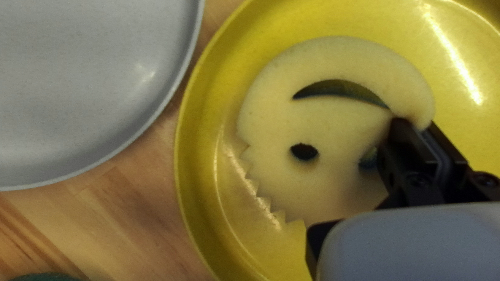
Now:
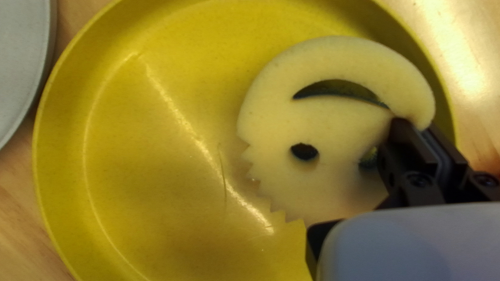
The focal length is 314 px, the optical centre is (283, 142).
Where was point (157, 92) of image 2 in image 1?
hidden
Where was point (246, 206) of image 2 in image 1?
hidden
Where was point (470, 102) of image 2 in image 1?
out of view
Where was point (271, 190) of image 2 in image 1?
moved
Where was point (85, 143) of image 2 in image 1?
[209, 129]
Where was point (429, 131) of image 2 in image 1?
on the gripper
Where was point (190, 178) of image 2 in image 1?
hidden
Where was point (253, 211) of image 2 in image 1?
hidden
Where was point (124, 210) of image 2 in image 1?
[240, 199]
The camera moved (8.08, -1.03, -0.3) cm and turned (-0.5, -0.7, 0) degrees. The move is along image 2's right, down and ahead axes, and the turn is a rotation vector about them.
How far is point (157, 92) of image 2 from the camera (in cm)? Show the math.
Same point in image 1: hidden, so can't triangulate
Estimated depth ≈ 19.2 cm
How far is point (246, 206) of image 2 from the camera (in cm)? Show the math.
Same point in image 1: hidden, so can't triangulate
Estimated depth ≈ 21.4 cm
